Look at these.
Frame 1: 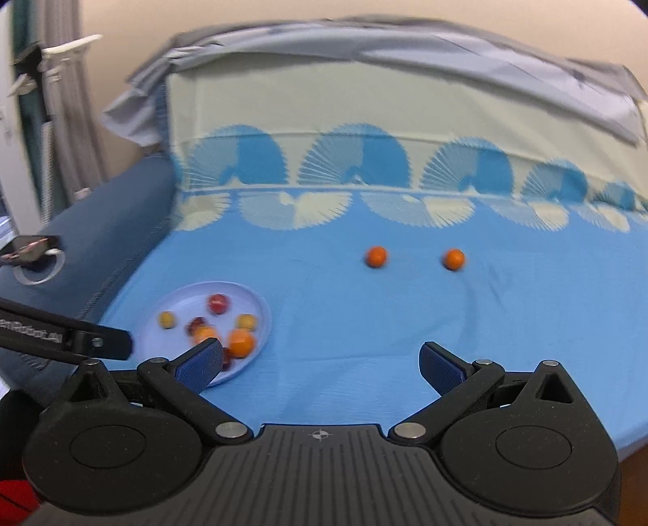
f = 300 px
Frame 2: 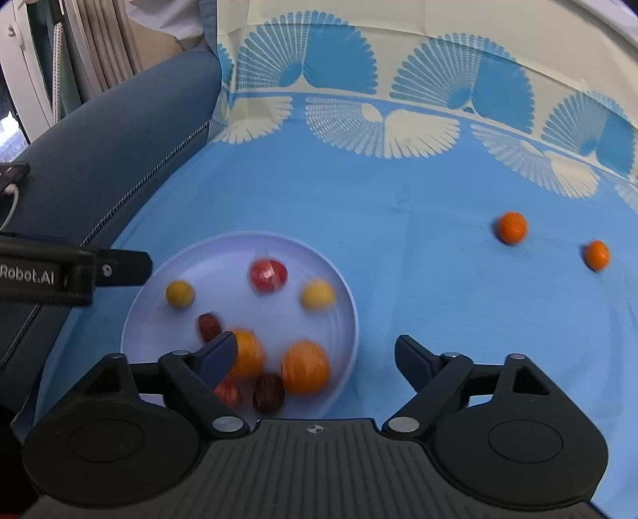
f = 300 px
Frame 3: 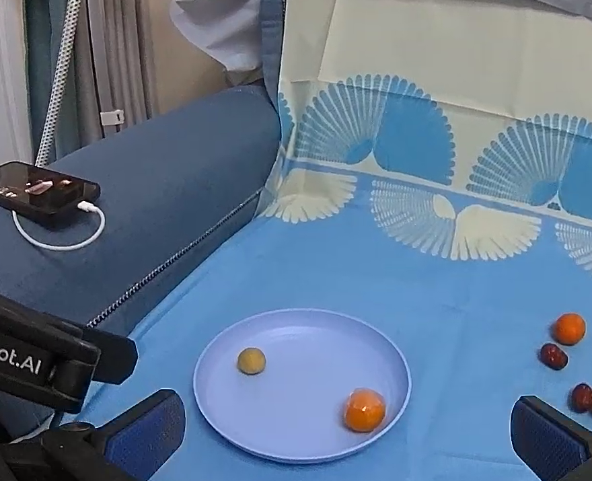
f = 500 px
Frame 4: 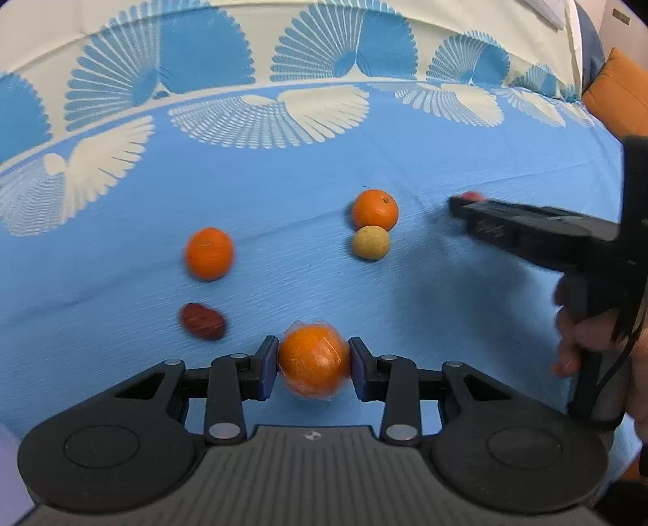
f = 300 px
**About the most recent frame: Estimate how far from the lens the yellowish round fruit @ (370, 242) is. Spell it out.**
twenty-two centimetres

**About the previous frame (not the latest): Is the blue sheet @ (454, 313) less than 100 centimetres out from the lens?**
yes

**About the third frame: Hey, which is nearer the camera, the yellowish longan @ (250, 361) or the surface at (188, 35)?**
the yellowish longan @ (250, 361)

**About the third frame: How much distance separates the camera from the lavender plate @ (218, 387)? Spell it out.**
forty-six centimetres

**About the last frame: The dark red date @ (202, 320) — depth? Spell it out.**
eighteen centimetres

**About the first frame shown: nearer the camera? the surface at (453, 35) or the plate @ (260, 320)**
the plate @ (260, 320)

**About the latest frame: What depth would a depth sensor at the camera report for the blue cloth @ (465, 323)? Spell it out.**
twenty centimetres

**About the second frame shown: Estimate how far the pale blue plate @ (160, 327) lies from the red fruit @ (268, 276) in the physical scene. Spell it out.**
eleven centimetres

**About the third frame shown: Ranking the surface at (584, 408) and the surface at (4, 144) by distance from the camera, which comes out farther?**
the surface at (4, 144)

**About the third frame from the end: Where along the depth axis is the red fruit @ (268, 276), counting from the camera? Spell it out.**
twenty-five centimetres

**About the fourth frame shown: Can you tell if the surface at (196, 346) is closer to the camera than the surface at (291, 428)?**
no

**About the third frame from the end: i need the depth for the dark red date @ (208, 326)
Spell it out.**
twenty-two centimetres

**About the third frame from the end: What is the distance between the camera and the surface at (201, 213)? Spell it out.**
thirty-five centimetres

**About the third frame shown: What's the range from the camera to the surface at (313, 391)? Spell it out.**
forty-five centimetres

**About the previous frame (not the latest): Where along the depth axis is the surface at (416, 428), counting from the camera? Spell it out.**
forty-one centimetres

